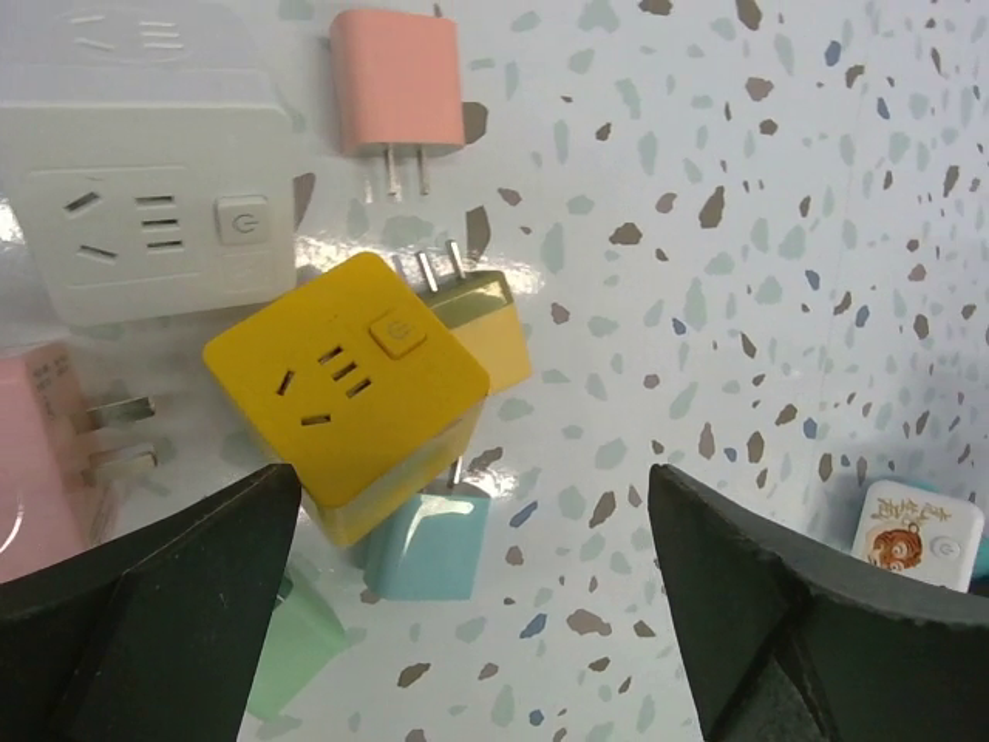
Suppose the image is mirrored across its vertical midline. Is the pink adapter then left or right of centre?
right
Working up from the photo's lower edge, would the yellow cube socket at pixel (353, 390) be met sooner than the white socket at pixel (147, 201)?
yes
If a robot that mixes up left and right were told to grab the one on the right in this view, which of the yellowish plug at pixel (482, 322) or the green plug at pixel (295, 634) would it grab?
the green plug
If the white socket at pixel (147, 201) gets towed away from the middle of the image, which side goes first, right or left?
left
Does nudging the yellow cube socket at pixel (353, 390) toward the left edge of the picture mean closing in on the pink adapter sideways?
yes
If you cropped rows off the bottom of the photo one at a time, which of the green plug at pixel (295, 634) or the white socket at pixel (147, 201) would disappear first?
the green plug
